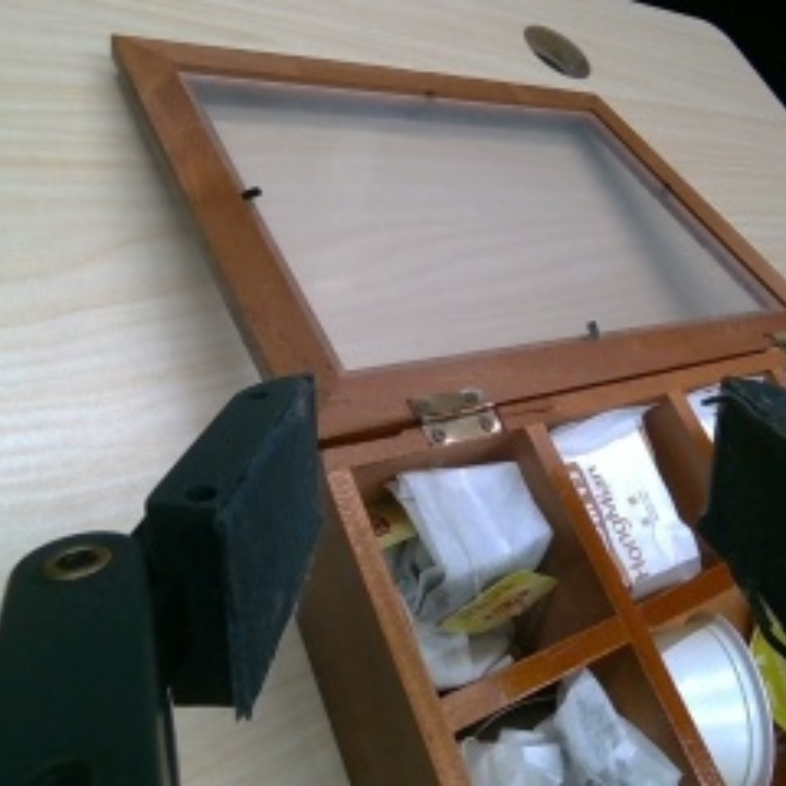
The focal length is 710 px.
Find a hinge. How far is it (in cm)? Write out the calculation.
Location: (456, 414)
Opposite edges: (450, 390), (462, 442)
Size in the image = √((462 - 450)² + (442 - 390)²) = 53 px
Physical size ≈ 1.5 cm
Depth = focal length · physical size / size in the image = 710 · 1.5 / 53 = 20.1 cm
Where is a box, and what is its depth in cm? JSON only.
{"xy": [479, 266], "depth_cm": 30.8}
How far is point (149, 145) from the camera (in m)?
0.260
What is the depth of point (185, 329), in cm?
22.7
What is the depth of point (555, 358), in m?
0.228
